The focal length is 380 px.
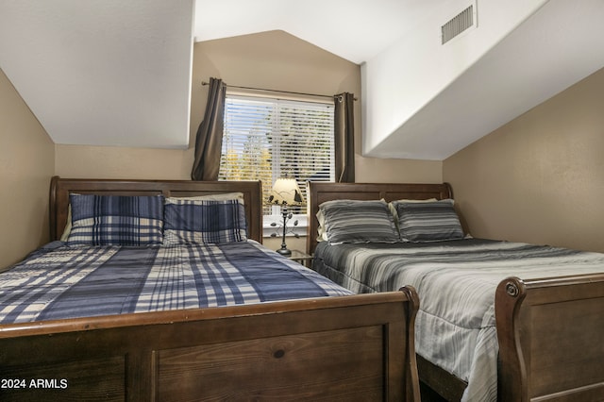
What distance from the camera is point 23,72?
2.22 metres

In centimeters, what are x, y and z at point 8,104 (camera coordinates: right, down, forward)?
(-172, -57, 223)

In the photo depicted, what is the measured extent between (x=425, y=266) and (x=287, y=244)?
159 cm

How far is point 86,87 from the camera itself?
2.42 meters

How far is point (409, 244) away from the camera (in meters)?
2.90

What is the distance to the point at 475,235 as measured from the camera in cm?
362

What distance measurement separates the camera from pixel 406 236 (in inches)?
123

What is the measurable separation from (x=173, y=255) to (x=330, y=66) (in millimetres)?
2377

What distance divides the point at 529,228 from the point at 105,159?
11.2ft

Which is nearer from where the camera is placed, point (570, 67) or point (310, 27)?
point (570, 67)

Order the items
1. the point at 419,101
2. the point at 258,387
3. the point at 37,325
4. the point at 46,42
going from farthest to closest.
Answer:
the point at 419,101 → the point at 46,42 → the point at 258,387 → the point at 37,325

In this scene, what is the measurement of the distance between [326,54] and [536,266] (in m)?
2.55

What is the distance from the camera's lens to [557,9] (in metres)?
2.13

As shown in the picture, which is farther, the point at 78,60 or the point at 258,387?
the point at 78,60

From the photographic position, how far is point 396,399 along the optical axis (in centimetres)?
110

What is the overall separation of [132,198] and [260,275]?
150 centimetres

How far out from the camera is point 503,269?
1924mm

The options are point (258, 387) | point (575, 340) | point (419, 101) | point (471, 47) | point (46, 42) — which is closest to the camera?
point (258, 387)

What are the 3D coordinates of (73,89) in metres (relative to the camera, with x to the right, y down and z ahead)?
(-1.45, -0.71, 2.42)

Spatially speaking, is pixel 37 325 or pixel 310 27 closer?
pixel 37 325

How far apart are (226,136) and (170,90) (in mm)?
809

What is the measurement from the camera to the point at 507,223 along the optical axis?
129 inches

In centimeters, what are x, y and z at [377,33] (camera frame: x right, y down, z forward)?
(62, -137, 312)
